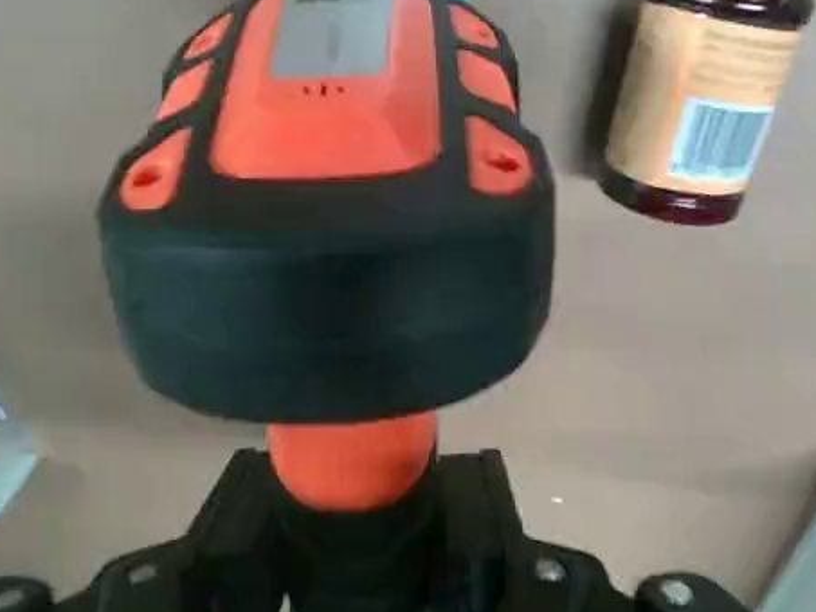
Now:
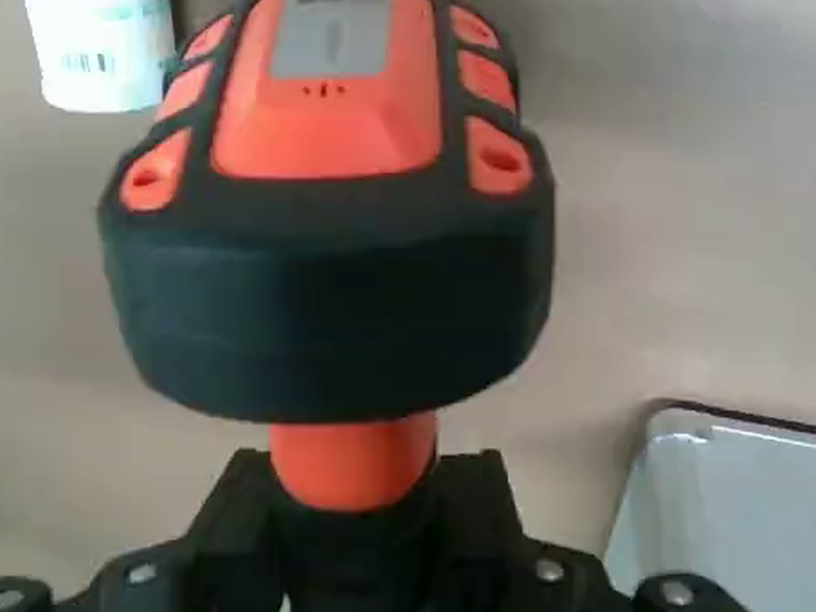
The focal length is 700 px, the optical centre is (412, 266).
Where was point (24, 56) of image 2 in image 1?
hidden
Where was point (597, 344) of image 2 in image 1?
[811, 390]
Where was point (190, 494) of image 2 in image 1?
hidden
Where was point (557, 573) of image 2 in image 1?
on the gripper
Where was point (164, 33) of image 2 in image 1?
hidden
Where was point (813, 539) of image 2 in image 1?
out of view
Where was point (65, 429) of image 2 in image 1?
[180, 489]
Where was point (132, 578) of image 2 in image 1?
on the gripper
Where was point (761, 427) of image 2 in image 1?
out of view
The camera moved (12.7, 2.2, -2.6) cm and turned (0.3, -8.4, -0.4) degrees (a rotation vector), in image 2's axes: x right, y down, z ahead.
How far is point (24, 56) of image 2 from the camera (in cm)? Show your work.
Match in image 1: hidden, so can't triangulate
Depth ≈ 26.9 cm
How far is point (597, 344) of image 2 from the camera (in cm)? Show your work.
Match in image 1: (811, 390)
Lens distortion: small
With the camera's turn undone = (811, 390) rotated by (-0.3, 8.4, 0.4) degrees = (960, 410)
Disparity in x = 960 - 597 = 363 px
Pixels from centre = 960 - 412 = 548 px
Depth = (focal length * move right - pixels from centre * move ahead) / disparity = (700 * 12.7 - 548 * (-2.6)) / 363 = (8890 - (-1424.8)) / 363 = 10314.8 / 363 = 28.4 cm
